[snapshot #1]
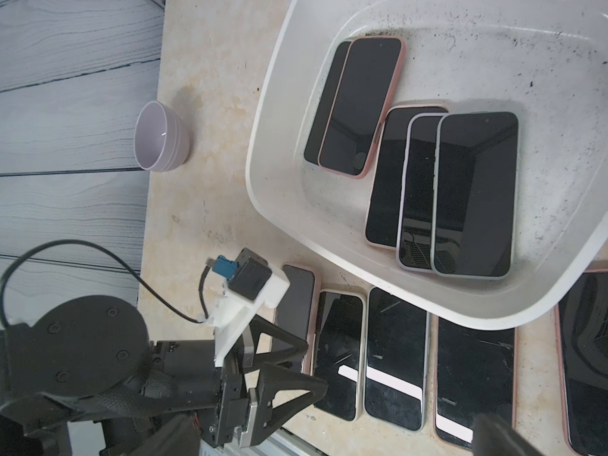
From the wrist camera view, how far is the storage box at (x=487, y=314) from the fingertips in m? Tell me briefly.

I estimate 0.185 m.

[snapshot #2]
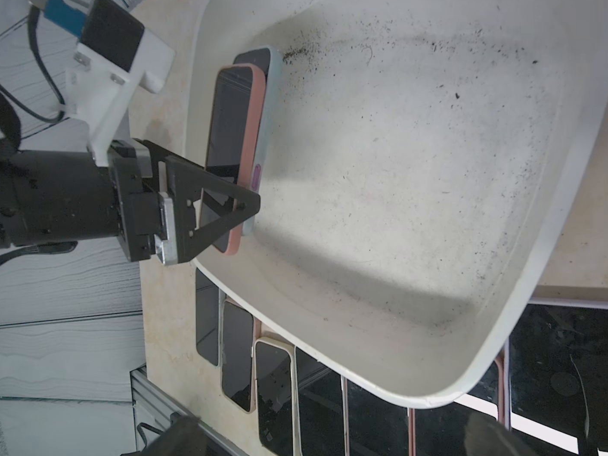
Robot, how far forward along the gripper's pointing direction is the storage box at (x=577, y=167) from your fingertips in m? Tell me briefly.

It's 0.078 m.

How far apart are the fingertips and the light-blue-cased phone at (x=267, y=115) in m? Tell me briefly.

About 0.226 m.

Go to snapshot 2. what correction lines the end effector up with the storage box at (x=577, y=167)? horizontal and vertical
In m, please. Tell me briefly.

Slide 0.114 m to the right and 0.060 m up.

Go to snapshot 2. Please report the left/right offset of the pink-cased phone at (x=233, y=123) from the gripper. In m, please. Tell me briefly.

It's 0.090 m to the left.

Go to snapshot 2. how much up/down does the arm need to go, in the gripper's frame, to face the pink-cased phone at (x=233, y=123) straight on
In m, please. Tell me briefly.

Target offset 0.068 m up.

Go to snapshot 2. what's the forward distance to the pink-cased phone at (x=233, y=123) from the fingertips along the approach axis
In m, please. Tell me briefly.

Around 0.204 m to go.

